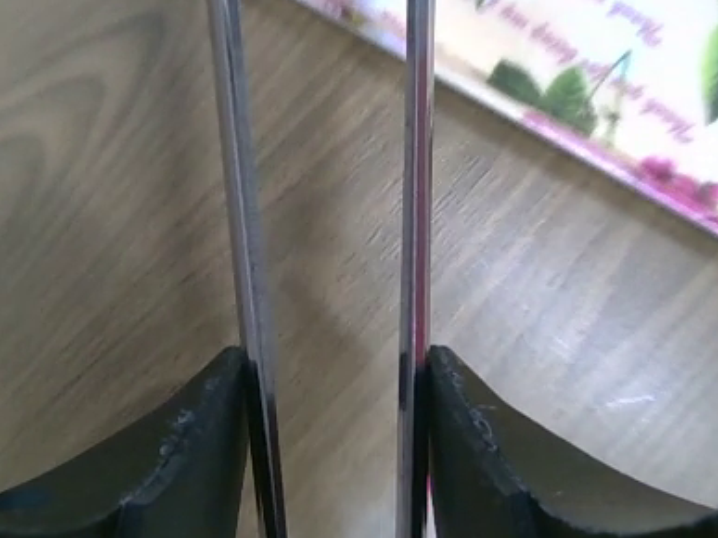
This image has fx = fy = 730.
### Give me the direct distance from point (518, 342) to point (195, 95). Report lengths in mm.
100 mm

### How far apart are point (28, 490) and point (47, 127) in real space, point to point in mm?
114 mm

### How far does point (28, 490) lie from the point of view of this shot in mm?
78 mm

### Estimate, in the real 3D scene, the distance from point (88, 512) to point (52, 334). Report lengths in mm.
111 mm

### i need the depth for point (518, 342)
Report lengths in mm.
185 mm

